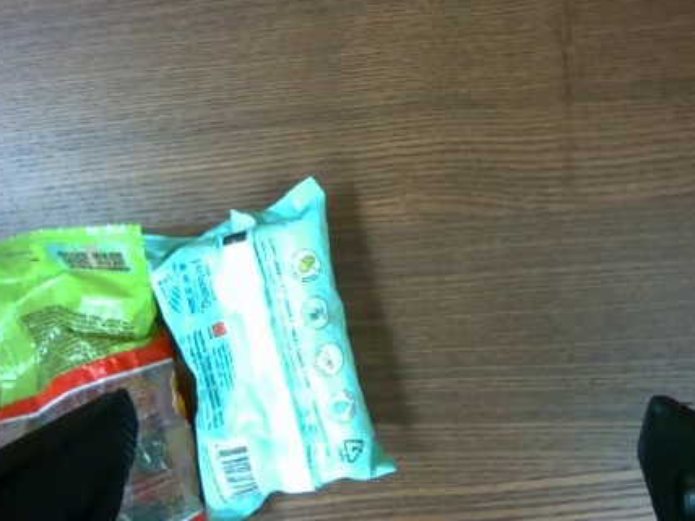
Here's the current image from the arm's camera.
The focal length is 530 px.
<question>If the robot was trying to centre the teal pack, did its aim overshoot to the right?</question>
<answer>yes</answer>
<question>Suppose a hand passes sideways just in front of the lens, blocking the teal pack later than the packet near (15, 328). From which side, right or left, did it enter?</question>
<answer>left</answer>
